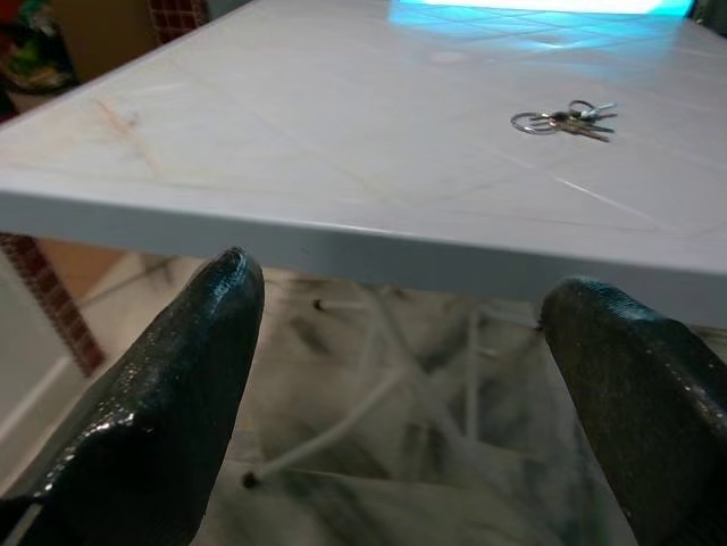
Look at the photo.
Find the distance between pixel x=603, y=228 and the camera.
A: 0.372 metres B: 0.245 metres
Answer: B
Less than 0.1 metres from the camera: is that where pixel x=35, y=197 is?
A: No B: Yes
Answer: A
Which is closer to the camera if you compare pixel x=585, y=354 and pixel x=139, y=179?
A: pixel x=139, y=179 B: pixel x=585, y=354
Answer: B
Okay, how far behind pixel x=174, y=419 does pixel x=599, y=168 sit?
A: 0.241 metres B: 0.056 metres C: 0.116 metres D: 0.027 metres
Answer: A
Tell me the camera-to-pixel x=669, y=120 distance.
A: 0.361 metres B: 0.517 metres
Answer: A
